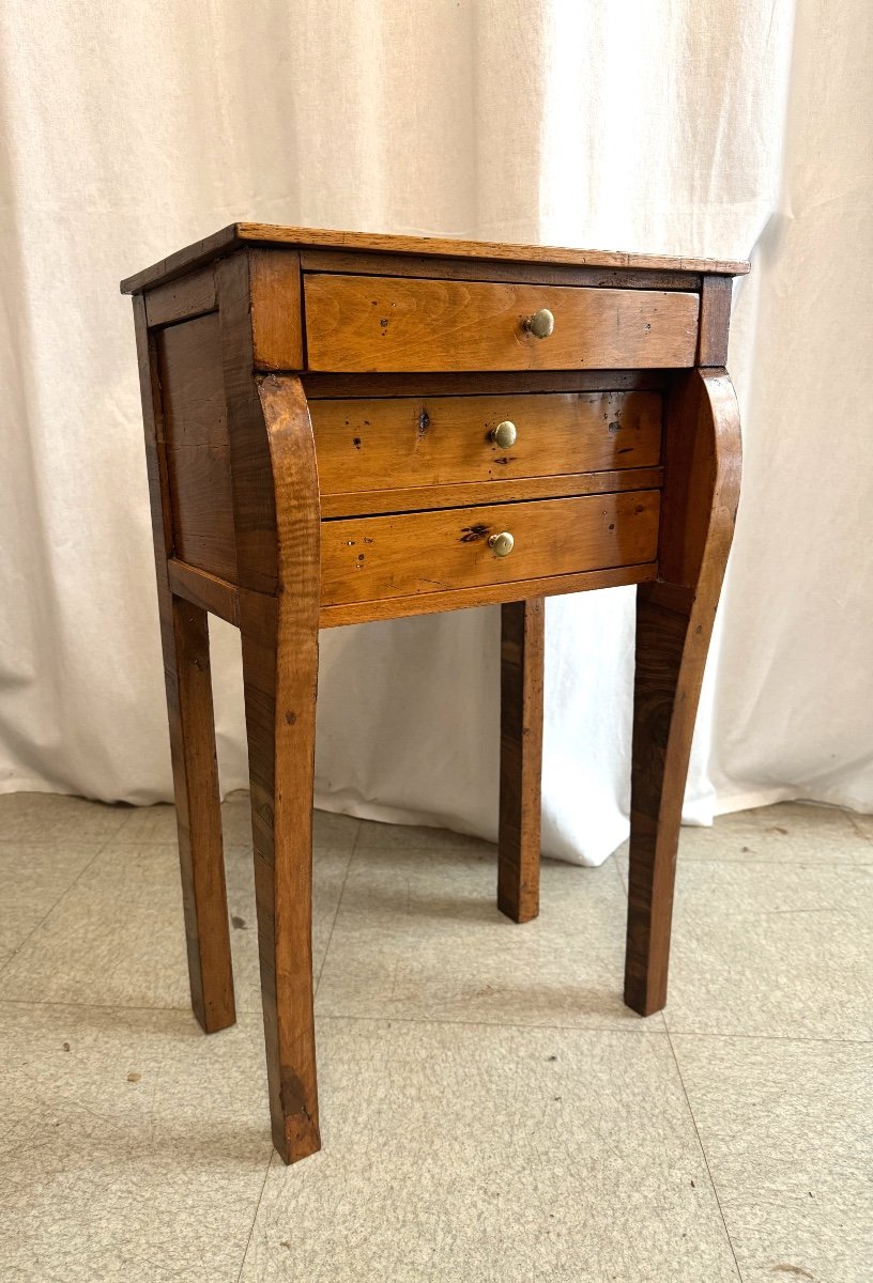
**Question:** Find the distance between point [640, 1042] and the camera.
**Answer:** Point [640, 1042] lies at roughly 1.206 meters from the camera.

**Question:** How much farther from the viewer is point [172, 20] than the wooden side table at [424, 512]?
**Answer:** From the viewpoint, point [172, 20] is farther than the wooden side table at [424, 512] by approximately 0.460 meters.

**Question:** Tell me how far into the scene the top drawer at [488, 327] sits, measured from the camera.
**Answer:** The camera sees the top drawer at [488, 327] at a depth of 0.962 meters.

